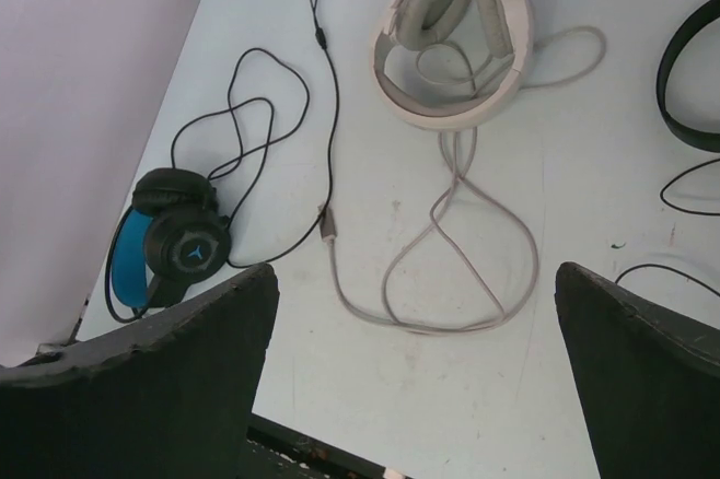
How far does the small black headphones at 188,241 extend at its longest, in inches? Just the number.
5.9
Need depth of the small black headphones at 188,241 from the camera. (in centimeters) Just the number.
56.3
